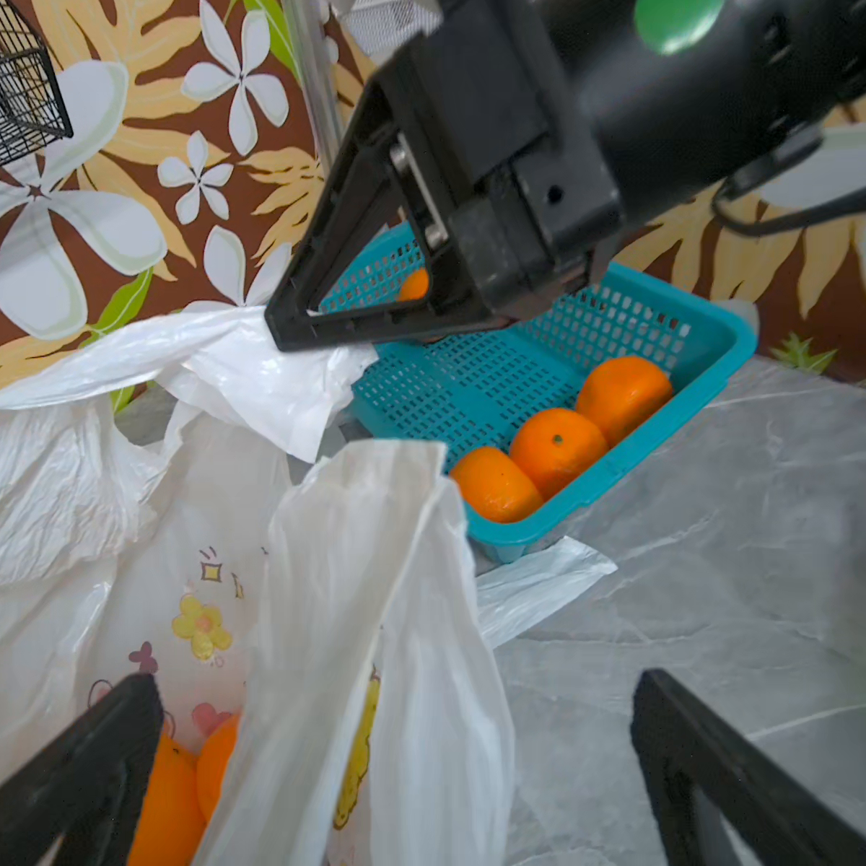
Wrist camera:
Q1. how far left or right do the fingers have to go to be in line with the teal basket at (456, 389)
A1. Approximately 6.6 centimetres right.

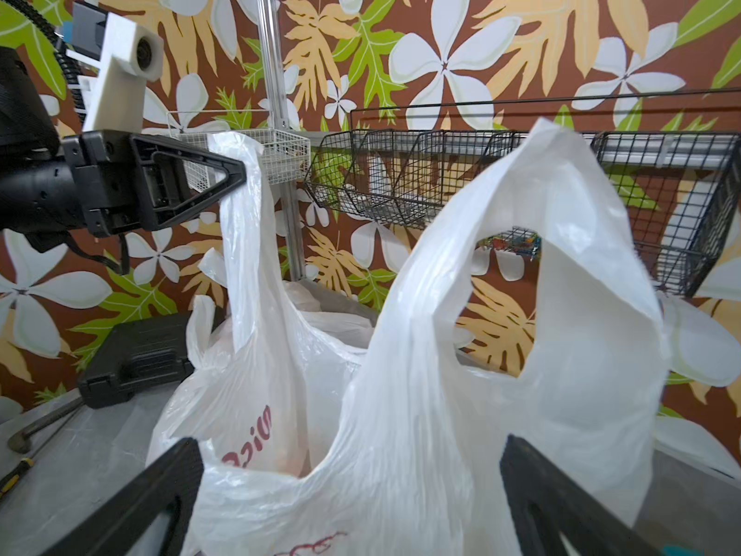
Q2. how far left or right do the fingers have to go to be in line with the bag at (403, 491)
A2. Approximately 2.2 centimetres right.

